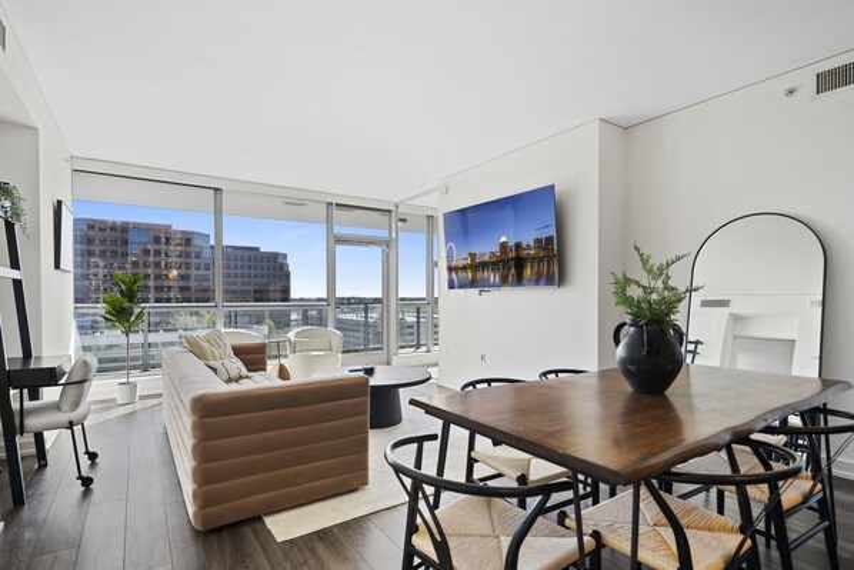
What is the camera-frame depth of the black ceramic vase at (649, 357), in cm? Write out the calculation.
Edge pixels: (651, 321), (651, 395)
True size across the view: about 30.8 cm
Size in the image = 395 - 321 = 74 px
Focal length: about 440 px
Depth = focal length * true size / size in the image = 440 * 30.8 / 74 = 183.1 cm
